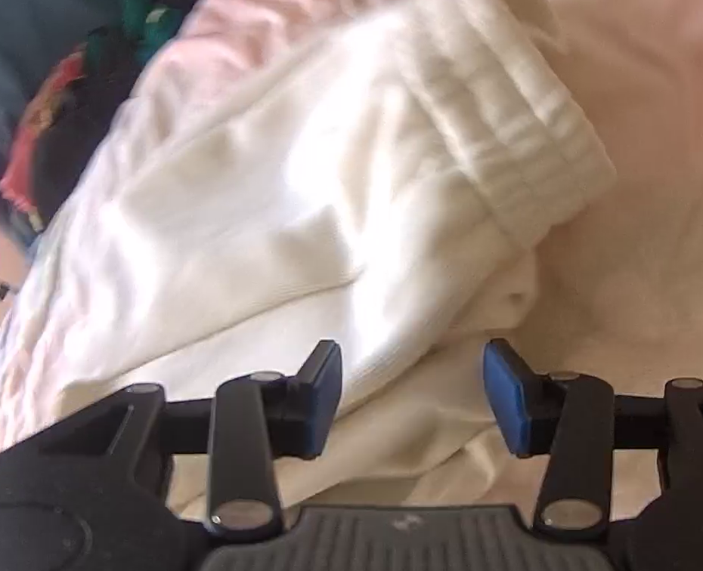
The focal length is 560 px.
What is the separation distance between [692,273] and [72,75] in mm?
1491

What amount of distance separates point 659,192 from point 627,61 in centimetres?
7.7

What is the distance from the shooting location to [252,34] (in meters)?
0.492

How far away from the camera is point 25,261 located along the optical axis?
1.412 m

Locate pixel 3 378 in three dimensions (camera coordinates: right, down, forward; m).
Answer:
(-0.438, 0.127, 0.604)

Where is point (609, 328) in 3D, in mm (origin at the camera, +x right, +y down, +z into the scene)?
(93, 17, 190)

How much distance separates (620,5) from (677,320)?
0.569 ft

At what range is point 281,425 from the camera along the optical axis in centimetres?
9.7

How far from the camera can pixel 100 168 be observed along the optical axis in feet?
2.026

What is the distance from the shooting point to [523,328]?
8.17 inches

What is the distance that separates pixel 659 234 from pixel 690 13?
0.399ft

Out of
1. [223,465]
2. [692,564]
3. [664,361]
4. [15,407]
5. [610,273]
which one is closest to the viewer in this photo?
[692,564]

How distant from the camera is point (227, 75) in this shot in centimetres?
49.1

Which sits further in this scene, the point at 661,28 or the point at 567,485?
the point at 661,28

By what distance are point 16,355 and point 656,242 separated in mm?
670

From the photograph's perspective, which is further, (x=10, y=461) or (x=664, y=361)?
(x=664, y=361)

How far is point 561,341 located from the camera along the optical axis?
200mm

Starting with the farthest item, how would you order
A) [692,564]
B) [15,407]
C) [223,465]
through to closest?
[15,407] → [223,465] → [692,564]

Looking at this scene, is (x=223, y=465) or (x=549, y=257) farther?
(x=549, y=257)

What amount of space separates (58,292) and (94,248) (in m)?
0.082

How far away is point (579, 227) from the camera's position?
0.210m

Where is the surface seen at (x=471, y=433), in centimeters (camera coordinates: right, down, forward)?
(4.1, 5.3, 19.3)

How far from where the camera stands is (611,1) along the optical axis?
0.806 ft
